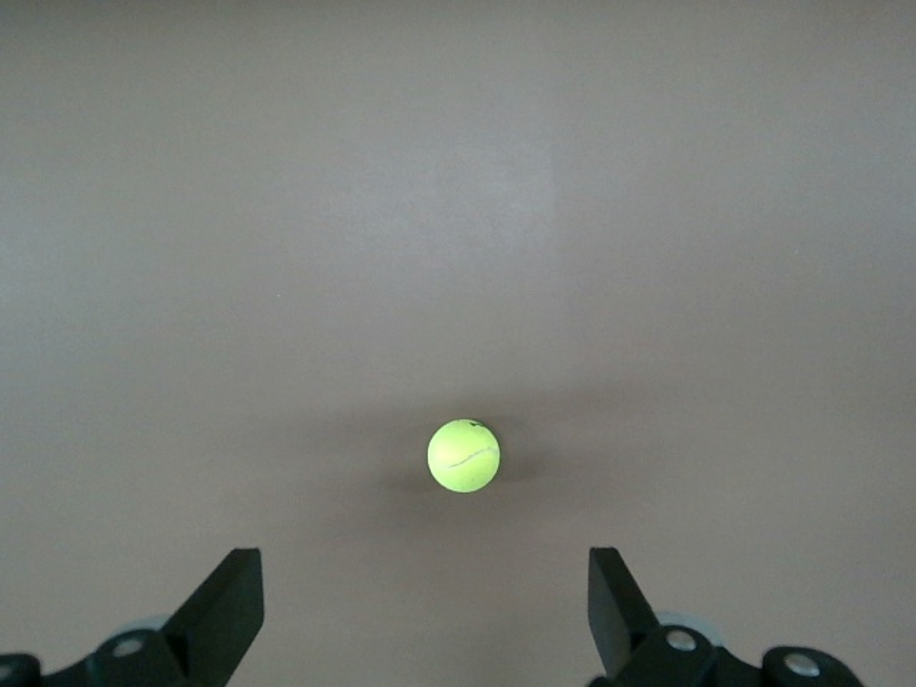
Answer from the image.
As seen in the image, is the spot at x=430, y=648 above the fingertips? No.
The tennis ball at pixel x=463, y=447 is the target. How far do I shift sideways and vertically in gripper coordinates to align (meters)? The gripper should go 0.010 m to the right and 0.062 m down.
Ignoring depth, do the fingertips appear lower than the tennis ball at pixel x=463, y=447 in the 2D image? Yes.
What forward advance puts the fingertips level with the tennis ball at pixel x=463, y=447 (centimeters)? 35.9 cm in the pointing direction.
